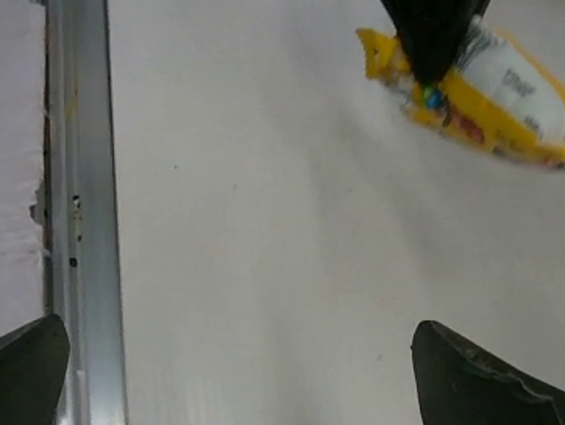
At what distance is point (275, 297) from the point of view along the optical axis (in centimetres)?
32.8

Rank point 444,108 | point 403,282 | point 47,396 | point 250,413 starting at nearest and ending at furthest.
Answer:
point 47,396 → point 444,108 → point 250,413 → point 403,282

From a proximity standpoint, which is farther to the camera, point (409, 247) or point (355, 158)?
point (355, 158)

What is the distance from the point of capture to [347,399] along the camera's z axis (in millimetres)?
304

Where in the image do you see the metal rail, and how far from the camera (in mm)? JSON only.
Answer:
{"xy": [78, 196], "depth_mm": 365}

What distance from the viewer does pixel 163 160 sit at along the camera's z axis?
366 mm

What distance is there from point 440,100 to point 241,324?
5.91 inches

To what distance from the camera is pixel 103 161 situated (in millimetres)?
372

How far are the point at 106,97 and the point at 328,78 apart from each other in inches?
5.50

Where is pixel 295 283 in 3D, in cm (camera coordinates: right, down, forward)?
(0.7, 3.9, 33.0)

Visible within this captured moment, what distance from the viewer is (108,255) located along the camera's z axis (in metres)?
0.347

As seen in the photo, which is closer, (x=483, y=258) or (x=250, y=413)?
(x=250, y=413)

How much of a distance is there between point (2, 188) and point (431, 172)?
0.252 m

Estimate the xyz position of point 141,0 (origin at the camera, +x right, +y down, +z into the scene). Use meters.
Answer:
(-0.094, -0.139, 0.414)

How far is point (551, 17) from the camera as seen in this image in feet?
1.264

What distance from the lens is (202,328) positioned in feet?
1.062

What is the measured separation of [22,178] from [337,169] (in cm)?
18.7

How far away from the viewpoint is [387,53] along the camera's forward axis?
282 millimetres
